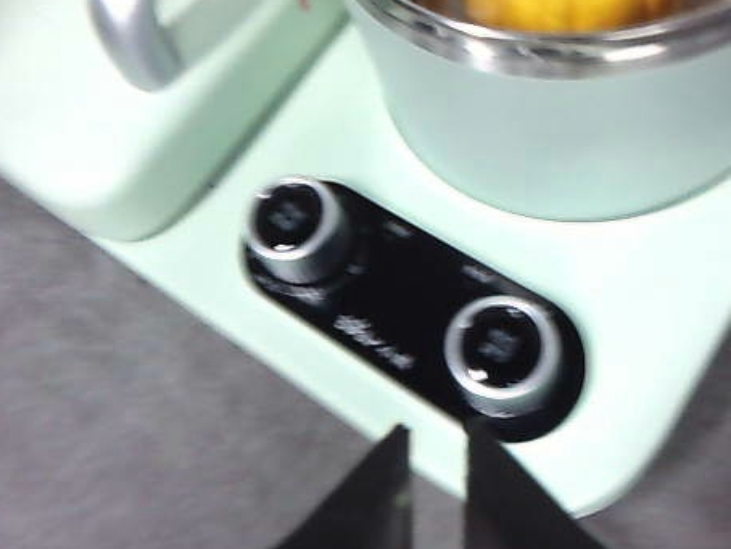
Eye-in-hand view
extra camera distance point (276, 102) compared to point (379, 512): 20 cm
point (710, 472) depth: 25 cm
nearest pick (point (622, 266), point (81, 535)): point (622, 266)
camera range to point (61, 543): 31 cm
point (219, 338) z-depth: 32 cm
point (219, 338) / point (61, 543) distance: 10 cm
